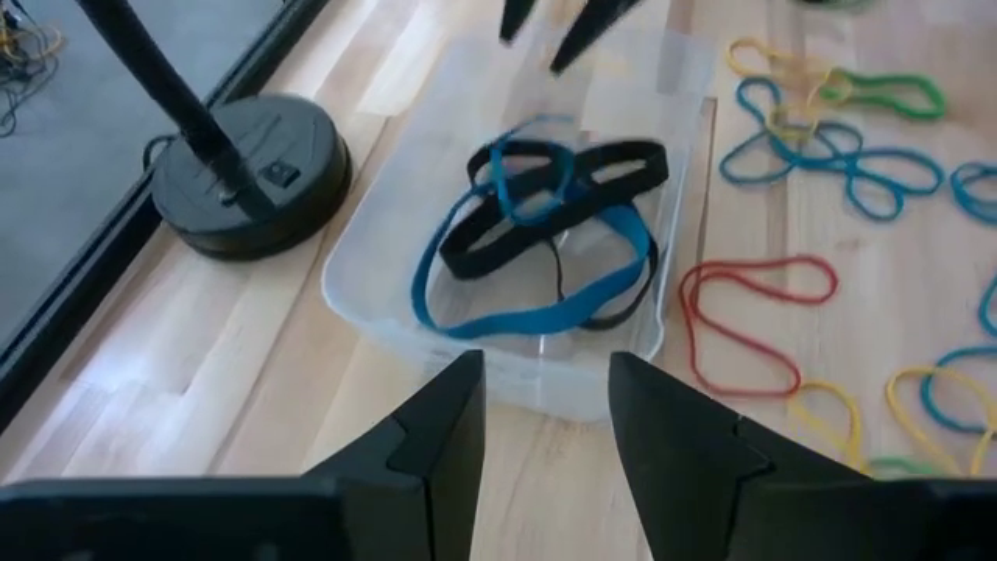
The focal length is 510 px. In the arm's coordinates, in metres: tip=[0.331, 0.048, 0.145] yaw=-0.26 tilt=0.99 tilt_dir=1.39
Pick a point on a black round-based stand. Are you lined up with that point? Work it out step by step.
Black round-based stand: pixel (254, 169)
Where the gripper would land, going straight down: (562, 516)
Gap right in the image ≈ -0.183 m
Gap up in the image ≈ 0.201 m
Image right, in the arm's axes = (cos(yaw), sin(yaw)) = (cos(-0.26), sin(-0.26)) = (0.966, -0.257)
Image up, in the arm's axes = (-sin(yaw), cos(yaw)) = (0.257, 0.966)
Move = gap right × image right + gap up × image up = -0.183 × (0.966, -0.257) + 0.201 × (0.257, 0.966) = (-0.125, 0.241) m
New position = tip + move = (0.331, 0.048) + (-0.125, 0.241) = (0.206, 0.289) m
Length of the move = √((-0.125)² + 0.241²) = 0.271 m
Lined up (within 0.02 m)? 0.271 ≥ 0.02, so no
